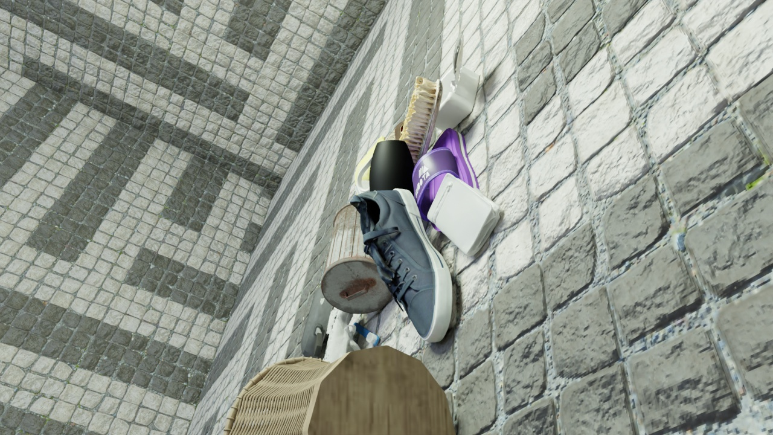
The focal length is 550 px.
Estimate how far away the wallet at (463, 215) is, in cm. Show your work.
Edges: (437, 192), (490, 236)
True size across the view ≈ 10.0 cm
Size in the image = sqrt((490 - 437)^2 + (236 - 192)^2) = 69 px
Distance from the camera = focal length * true size / size in the image = 550 * 10.0 / 69 = 79.7 cm
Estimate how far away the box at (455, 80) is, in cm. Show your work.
Edges: (460, 39), (450, 128)
True size across the view ≈ 17.0 cm
Size in the image = sqrt((460 - 450)^2 + (128 - 39)^2) = 90 px
Distance from the camera = focal length * true size / size in the image = 550 * 17.0 / 90 = 103.9 cm
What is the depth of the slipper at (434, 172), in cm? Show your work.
Edges: (452, 128), (424, 220)
True size across the view ≈ 16.3 cm
Size in the image = sqrt((452 - 424)^2 + (220 - 128)^2) = 96 px
Distance from the camera = focal length * true size / size in the image = 550 * 16.3 / 96 = 93.4 cm
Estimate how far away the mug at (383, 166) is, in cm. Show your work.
Edges: (357, 166), (413, 166)
True size across the view ≈ 10.3 cm
Size in the image = 413 - 357 = 56 px
Distance from the camera = focal length * true size / size in the image = 550 * 10.3 / 56 = 101.2 cm
